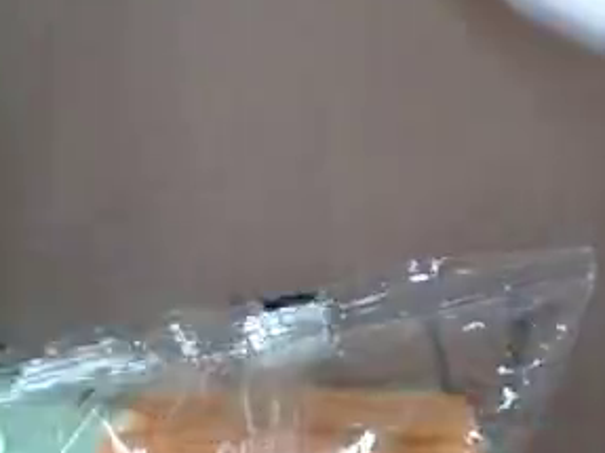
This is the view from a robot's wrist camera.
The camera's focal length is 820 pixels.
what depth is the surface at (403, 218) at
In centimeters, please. 21.2 cm.
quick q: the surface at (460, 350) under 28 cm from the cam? Yes.
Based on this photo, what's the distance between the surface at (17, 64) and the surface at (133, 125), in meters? 0.037 m.
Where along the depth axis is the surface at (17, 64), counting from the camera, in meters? 0.228 m.
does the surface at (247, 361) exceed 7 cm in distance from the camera Yes.
